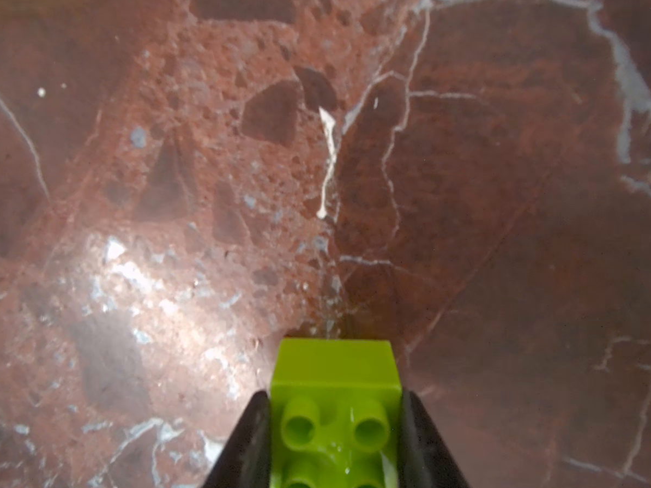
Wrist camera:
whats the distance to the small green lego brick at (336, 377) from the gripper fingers ~0.013 m
